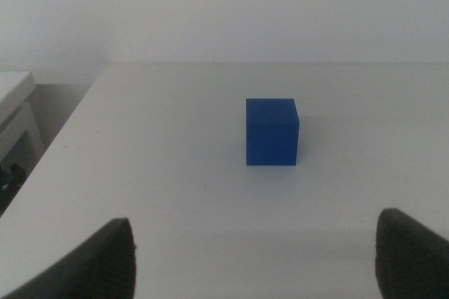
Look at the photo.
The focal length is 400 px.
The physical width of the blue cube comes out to 4.9 centimetres.
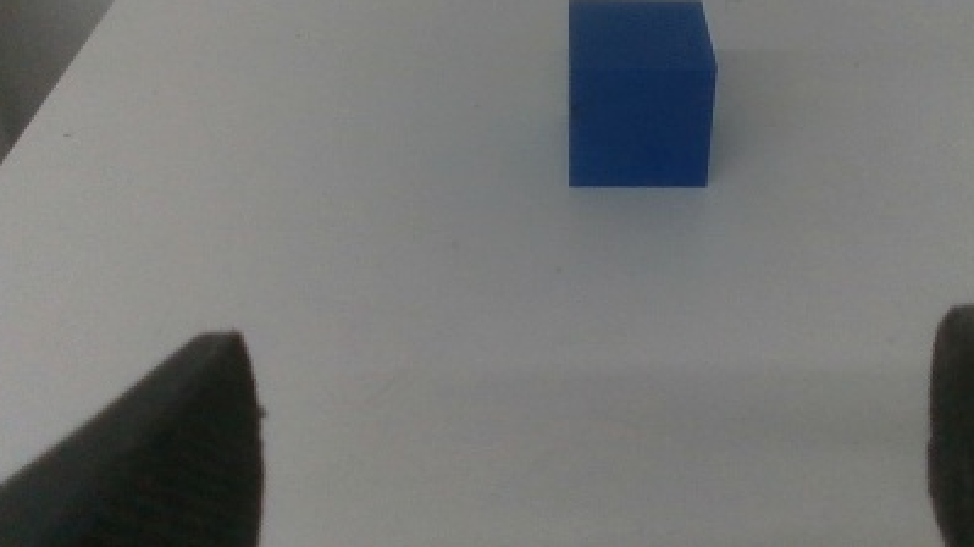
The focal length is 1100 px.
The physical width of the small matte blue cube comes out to 4.9 centimetres.
